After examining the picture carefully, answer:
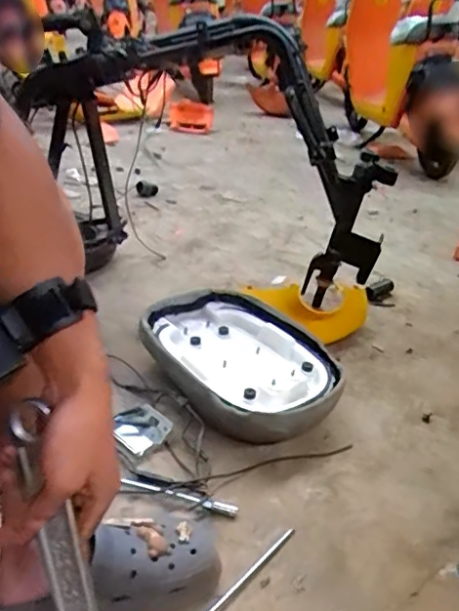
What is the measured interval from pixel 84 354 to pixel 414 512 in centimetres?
57.7

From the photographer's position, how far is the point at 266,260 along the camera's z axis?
148.9cm

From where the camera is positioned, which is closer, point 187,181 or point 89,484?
point 89,484

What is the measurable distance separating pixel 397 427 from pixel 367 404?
0.068 meters

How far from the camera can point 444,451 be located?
87.7cm

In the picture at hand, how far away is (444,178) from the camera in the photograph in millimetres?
2245

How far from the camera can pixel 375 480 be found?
81.8 cm

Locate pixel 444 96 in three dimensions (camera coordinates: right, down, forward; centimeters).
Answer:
(73.2, -70.9, 188.5)

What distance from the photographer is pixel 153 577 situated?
0.591 metres

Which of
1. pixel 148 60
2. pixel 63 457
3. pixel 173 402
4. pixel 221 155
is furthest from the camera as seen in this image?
pixel 221 155

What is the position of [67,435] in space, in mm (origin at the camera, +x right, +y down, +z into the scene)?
(-116, 94, 398)

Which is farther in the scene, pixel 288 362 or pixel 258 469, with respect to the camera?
pixel 288 362

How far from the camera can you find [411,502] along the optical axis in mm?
784

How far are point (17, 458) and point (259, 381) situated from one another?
1.663ft

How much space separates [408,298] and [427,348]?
21.0 cm

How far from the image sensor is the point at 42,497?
0.386m

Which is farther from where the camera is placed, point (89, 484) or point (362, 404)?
point (362, 404)

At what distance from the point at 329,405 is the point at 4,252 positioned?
0.595m

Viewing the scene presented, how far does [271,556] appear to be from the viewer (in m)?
0.682

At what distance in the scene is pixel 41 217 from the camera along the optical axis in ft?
1.364

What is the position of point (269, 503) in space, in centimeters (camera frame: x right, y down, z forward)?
(5.5, 27.5, 74.8)

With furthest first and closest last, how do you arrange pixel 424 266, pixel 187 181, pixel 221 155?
pixel 221 155
pixel 187 181
pixel 424 266

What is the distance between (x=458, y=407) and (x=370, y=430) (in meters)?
0.213
